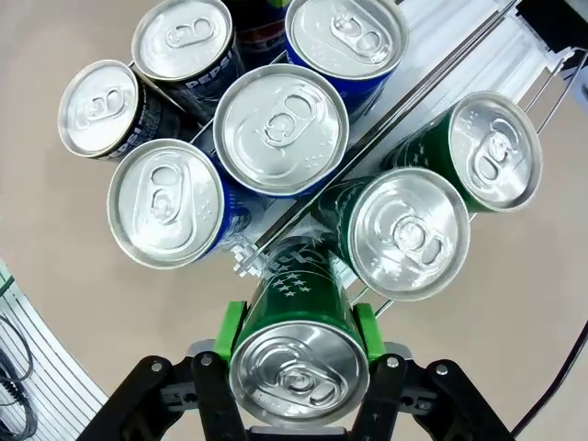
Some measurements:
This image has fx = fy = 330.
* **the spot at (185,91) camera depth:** 5.9 in
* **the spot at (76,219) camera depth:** 10.6 in
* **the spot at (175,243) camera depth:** 4.9 in
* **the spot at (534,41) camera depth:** 9.4 in
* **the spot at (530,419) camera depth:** 10.8 in
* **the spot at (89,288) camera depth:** 10.8 in
